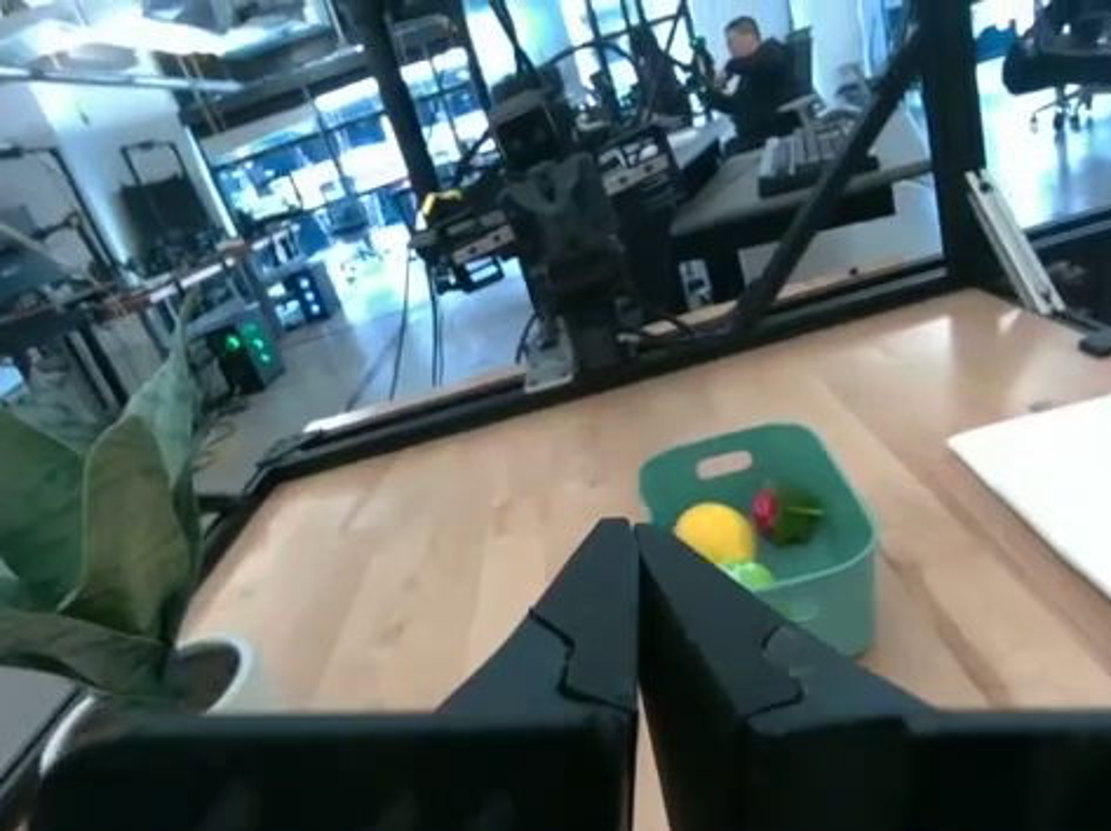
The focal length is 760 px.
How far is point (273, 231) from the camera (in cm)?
502.1
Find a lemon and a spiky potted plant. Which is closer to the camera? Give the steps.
Lemon: pixel (712, 527), depth ≈ 40.3 cm
Spiky potted plant: pixel (50, 473), depth ≈ 29.0 cm
Depths: 29.0 < 40.3
Answer: spiky potted plant
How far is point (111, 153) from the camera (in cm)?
489.4
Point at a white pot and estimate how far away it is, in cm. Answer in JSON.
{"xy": [247, 693], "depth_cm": 35.3}
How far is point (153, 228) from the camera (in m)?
4.774
